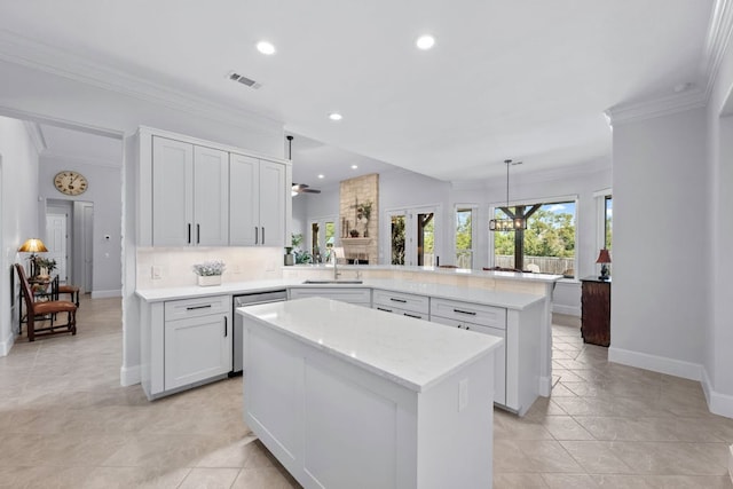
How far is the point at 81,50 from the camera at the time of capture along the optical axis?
8.52 feet

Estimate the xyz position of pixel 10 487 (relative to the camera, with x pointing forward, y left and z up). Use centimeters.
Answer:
(178, 192, -131)

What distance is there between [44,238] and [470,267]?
9.12 metres

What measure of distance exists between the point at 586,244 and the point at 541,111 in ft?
11.7

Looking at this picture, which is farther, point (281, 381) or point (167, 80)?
point (167, 80)

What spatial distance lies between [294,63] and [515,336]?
9.19 ft

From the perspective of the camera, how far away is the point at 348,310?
222 centimetres

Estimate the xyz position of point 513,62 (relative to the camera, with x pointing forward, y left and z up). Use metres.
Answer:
(2.70, -1.21, 1.49)

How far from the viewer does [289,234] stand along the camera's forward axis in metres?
4.04

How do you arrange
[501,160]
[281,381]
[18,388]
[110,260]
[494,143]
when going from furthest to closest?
1. [110,260]
2. [501,160]
3. [494,143]
4. [18,388]
5. [281,381]

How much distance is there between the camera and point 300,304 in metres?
2.40

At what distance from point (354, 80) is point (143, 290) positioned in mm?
2798

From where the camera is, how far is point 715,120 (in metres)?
2.72

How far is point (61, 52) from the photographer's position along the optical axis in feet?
8.54

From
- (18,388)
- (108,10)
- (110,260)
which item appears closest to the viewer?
(108,10)

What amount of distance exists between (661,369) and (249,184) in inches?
184

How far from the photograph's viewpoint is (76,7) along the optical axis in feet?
6.97

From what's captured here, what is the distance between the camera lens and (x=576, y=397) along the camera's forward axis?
282 cm

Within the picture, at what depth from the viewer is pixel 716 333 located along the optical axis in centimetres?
260

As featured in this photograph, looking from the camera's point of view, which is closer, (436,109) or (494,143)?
(436,109)

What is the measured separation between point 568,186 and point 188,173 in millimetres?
6441

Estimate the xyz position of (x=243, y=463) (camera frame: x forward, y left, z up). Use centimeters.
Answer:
(197, 74, -131)

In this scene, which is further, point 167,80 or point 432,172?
point 432,172
